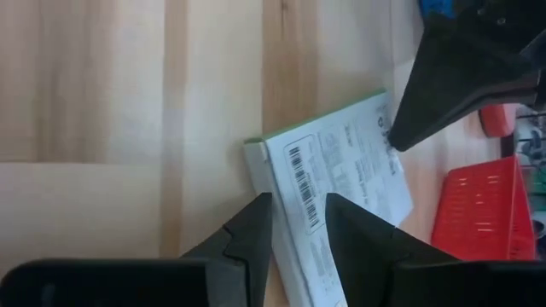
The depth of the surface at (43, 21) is 7 centimetres.
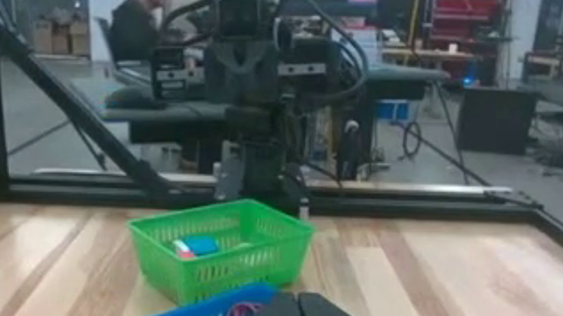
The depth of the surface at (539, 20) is 389 centimetres.
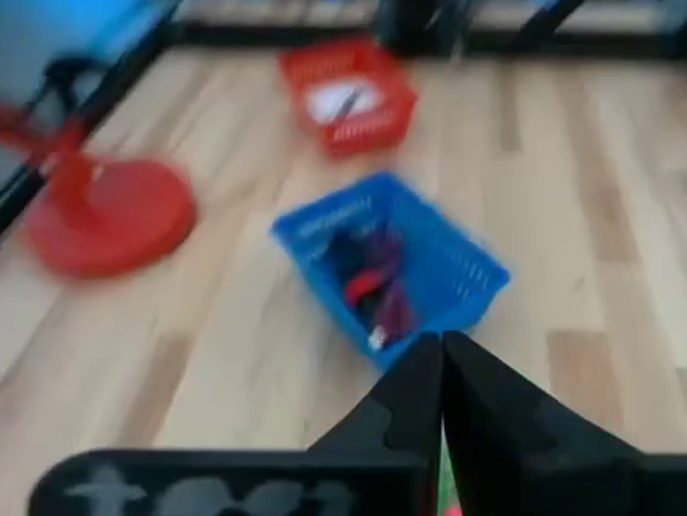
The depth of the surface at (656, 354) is 36 centimetres.
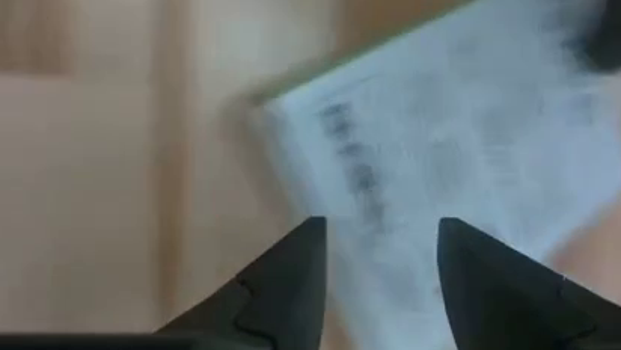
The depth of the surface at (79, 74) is 10 centimetres.
